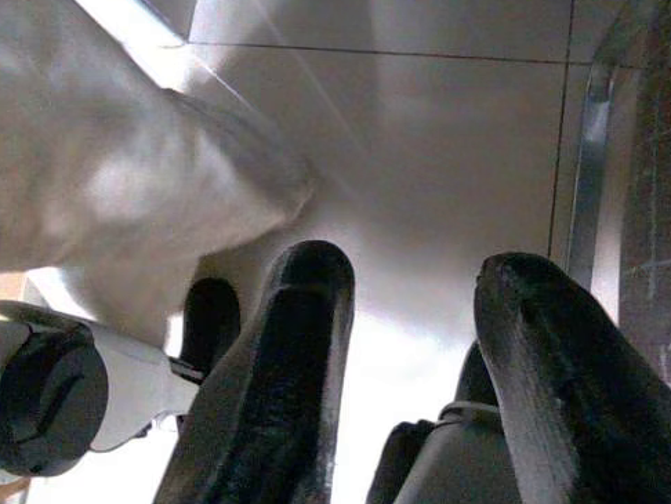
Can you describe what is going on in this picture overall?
The view looks past dark, finger-like gripper parts toward a shiny pale floor with thin dark tile lines. A blurry beige or grey fabric fills the upper left, and white and black machine parts show in the lower left. A metallic strip and a dark surface run along the right side.

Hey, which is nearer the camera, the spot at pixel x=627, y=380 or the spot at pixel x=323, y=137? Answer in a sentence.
In the comparison between the spot at pixel x=627, y=380 and the spot at pixel x=323, y=137, the closer to the camera is the spot at pixel x=627, y=380.

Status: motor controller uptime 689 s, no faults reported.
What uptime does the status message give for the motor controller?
The motor controller's uptime is given as 689 s.

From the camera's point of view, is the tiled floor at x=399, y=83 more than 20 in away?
Yes

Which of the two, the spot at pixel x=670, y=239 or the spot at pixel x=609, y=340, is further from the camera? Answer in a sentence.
Of the spot at pixel x=670, y=239 and the spot at pixel x=609, y=340, the camera is farther from the spot at pixel x=670, y=239.

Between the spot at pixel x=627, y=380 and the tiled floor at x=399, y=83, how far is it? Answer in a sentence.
Between the tiled floor at x=399, y=83 and the spot at pixel x=627, y=380, the distance is 24.4 in.

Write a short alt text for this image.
Two black gripper fingers point out over a pale tiled floor, with a light-coloured cloth at the left.

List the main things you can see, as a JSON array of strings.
["black gripper fingers", "light-coloured cloth", "pale tiled floor", "white and black machine part", "metallic strip", "dark surface at the right edge"]

